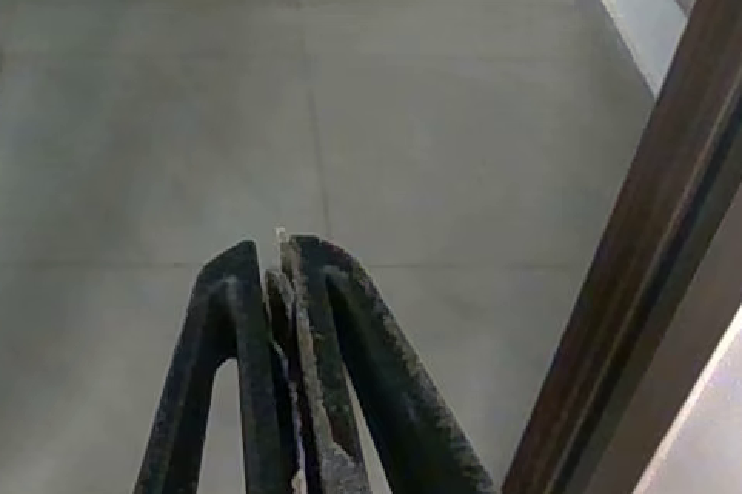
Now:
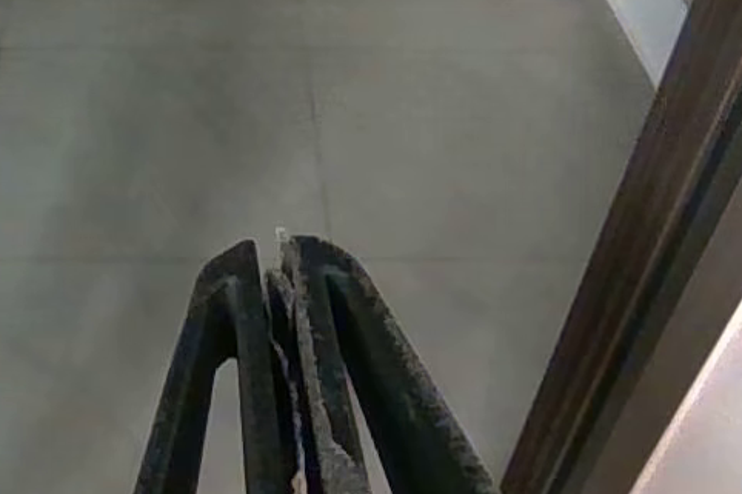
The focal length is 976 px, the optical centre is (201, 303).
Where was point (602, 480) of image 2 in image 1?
[603, 485]
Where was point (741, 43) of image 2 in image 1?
[740, 50]
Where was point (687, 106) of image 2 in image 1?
[686, 115]
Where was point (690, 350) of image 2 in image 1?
[690, 354]
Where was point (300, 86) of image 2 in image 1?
[301, 93]
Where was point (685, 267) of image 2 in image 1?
[685, 271]
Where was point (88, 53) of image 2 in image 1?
[90, 59]
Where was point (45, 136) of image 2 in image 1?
[47, 142]
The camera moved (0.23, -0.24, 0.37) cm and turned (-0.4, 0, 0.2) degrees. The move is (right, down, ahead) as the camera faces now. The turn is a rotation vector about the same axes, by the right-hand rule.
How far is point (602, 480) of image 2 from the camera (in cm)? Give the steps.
Match in image 1: (603, 485)
Lens distortion: small
Corrected for the turn = (603, 485) rotated by (0.4, 0, -0.2) degrees = (603, 477)
Disparity in y = 477 - 480 = -3 px, too small to triangulate
Estimated depth: about 66.4 cm
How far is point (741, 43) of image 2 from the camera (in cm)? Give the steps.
Match in image 1: (740, 50)
Lens distortion: too large to triangulate
Estimated depth: about 44.3 cm
